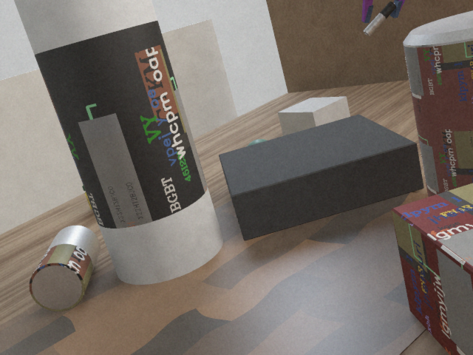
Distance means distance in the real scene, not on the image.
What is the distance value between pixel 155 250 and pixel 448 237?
18.5 centimetres

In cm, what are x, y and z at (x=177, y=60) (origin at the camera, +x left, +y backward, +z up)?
(9.4, -83.6, 18.6)

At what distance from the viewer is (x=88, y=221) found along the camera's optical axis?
48.4 centimetres

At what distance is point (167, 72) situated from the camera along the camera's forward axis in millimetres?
315

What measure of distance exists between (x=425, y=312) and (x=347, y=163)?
0.143m

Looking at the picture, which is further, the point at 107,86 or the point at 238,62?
the point at 238,62

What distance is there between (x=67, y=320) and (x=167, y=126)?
0.130 metres

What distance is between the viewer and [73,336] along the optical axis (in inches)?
11.59

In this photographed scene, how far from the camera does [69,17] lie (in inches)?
11.00

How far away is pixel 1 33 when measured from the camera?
2.810m

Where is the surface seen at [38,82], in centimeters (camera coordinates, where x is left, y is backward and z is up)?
(25.4, -67.4, 12.1)

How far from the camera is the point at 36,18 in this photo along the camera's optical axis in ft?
0.935

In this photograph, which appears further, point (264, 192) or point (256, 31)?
point (256, 31)

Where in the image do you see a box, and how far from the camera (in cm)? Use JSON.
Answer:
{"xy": [318, 174], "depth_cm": 34.4}

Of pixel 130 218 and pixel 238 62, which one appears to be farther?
pixel 238 62

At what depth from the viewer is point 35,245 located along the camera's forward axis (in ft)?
1.509

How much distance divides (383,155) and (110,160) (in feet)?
0.570

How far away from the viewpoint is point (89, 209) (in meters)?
0.518
